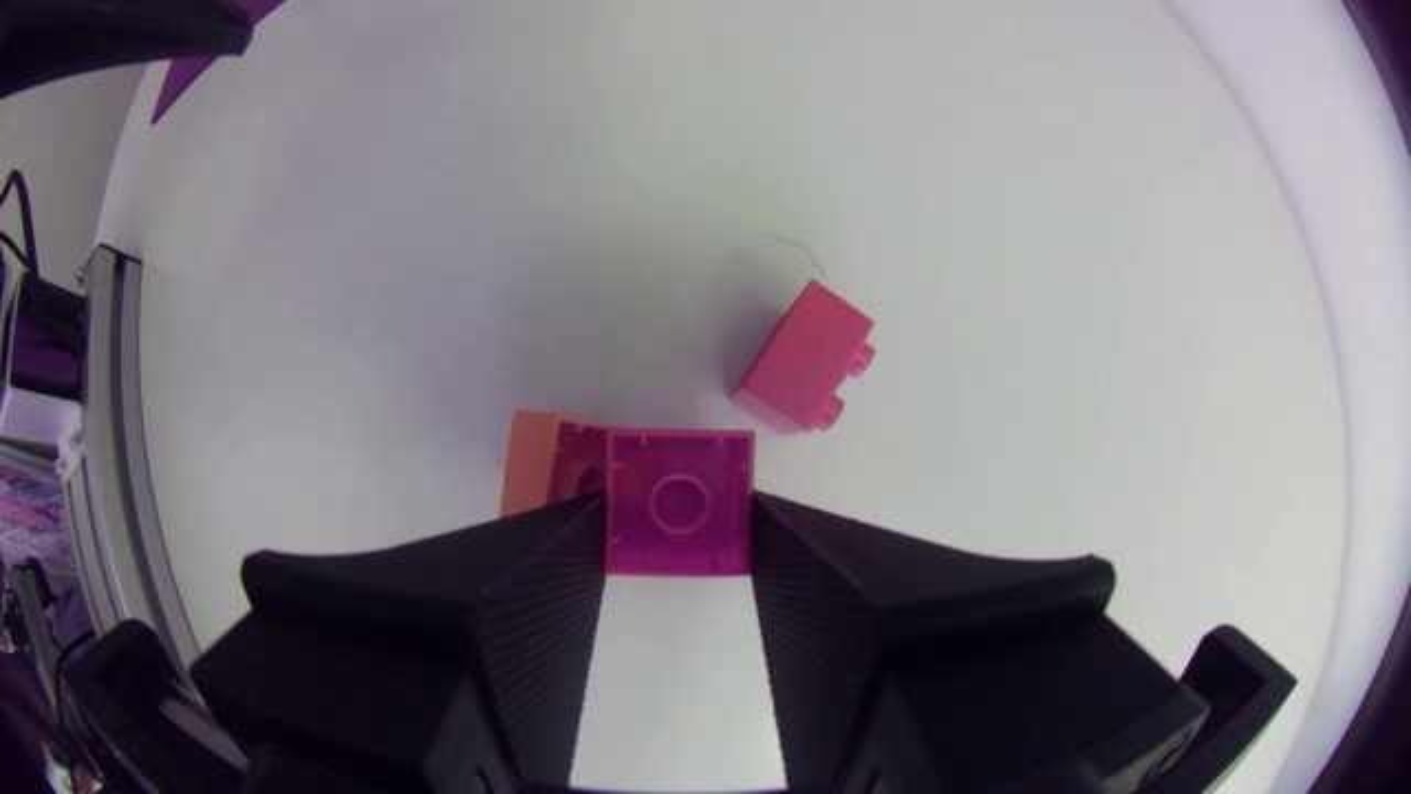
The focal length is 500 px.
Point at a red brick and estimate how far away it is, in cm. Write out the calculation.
Location: (803, 351)
Edge pixels: (770, 338), (841, 386)
Span in the image = √((841 − 770)² + (386 − 338)²) = 86 px
Physical span ≈ 2.0 cm
Distance from the camera = focal length × physical span / span in the image = 500 × 2.0 / 86 = 11.6 cm
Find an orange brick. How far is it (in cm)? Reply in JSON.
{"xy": [552, 466], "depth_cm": 10.7}
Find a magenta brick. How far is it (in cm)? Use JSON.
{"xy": [677, 497], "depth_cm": 10.5}
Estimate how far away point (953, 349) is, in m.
0.146
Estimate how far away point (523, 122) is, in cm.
15.9
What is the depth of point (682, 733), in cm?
12.5
